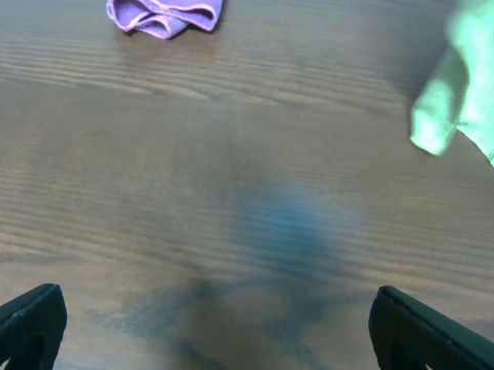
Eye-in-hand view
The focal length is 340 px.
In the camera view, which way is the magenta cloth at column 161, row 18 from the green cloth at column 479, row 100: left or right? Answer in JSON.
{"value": "left"}
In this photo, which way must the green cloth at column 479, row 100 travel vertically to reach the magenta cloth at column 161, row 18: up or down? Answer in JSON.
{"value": "up"}
